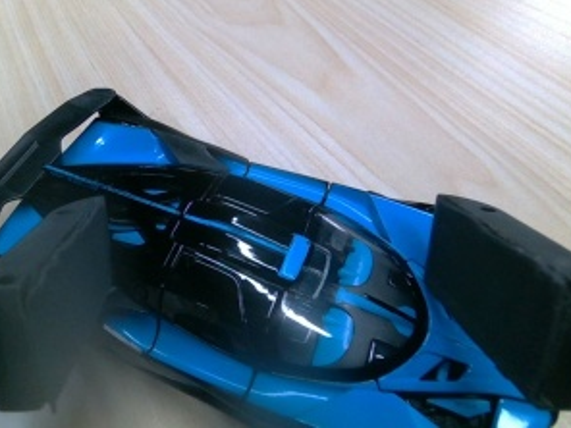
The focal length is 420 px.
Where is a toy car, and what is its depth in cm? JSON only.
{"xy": [271, 303], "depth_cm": 9.2}
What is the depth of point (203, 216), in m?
0.102
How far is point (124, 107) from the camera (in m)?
0.134
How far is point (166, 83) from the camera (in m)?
0.187
